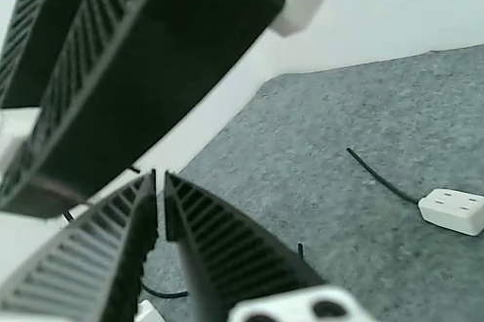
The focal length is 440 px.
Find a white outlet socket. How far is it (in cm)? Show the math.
Pixel: (455, 209)
Opposite edges: (451, 229), (460, 192)
Apparent span = sqrt((460 - 451)^2 + (229 - 192)^2) = 38 px
Physical span ≈ 3.3 cm
Distance = focal length * physical span / apparent span = 440 * 3.3 / 38 = 38.2 cm
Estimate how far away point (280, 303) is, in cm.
7.0
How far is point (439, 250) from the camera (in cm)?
36.3
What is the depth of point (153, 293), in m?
0.48
